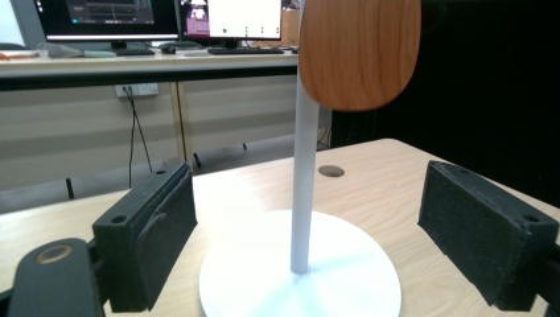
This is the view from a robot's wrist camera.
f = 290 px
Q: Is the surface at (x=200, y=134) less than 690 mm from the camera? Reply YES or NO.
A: NO
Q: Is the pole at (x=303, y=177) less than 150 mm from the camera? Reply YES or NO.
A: NO
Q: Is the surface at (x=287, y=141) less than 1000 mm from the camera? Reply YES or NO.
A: NO
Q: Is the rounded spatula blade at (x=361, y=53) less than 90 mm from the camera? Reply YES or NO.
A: NO
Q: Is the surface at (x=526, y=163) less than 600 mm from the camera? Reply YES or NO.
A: NO
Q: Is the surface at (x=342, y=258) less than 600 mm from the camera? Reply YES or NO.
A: YES
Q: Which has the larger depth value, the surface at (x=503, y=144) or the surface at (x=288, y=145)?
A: surface at (x=288, y=145)
